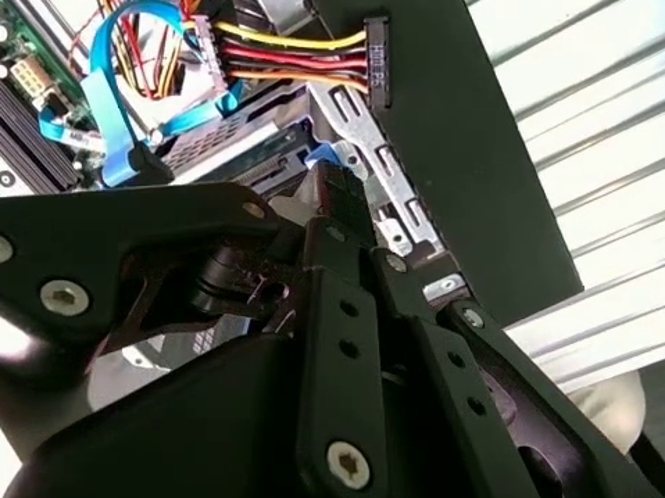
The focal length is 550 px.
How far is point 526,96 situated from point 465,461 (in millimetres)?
311

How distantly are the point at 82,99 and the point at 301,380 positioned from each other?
0.972 ft

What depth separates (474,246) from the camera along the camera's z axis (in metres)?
0.191

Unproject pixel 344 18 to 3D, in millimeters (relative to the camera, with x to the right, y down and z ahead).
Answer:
(3, -63, 150)

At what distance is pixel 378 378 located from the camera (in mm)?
82

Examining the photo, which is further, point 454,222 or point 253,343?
point 454,222

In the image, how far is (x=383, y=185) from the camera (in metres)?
0.183

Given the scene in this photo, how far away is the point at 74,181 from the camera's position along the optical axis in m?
0.330

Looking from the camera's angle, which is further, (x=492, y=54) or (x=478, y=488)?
(x=492, y=54)

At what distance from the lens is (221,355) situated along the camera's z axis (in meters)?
0.081

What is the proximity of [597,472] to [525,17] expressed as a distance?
0.946 ft

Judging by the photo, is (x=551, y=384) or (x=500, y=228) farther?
(x=500, y=228)

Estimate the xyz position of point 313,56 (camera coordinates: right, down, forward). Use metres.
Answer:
(-0.005, -0.053, 0.151)

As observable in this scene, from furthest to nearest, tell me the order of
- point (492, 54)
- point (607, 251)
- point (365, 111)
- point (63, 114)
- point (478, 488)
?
point (607, 251)
point (492, 54)
point (63, 114)
point (365, 111)
point (478, 488)

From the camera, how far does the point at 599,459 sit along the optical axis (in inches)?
3.77

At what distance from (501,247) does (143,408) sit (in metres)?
0.151

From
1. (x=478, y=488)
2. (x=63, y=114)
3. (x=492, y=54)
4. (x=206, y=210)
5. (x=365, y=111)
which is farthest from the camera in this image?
(x=492, y=54)

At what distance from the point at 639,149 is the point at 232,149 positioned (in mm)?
290

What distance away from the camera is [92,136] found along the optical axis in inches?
10.66

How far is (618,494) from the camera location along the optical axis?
9.0cm

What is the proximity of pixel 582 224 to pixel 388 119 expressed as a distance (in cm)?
27.6

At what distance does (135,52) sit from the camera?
243mm

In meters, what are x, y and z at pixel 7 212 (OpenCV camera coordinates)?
(-0.047, -0.005, 0.077)
